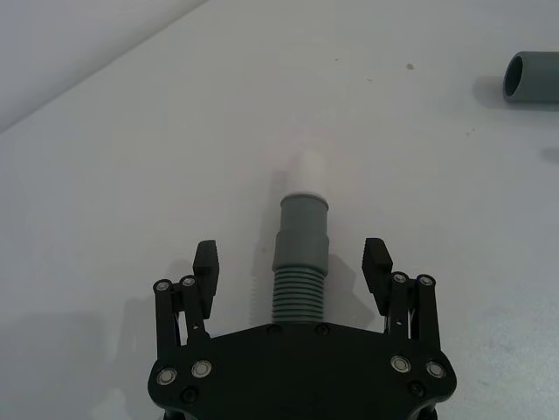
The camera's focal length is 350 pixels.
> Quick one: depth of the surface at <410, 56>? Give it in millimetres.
269 millimetres
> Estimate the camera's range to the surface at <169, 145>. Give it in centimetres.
26.1 centimetres
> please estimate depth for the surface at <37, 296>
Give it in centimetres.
21.3 centimetres
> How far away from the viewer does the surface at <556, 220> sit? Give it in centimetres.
19.2 centimetres
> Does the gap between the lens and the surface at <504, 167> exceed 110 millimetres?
yes
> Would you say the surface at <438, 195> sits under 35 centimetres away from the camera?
yes
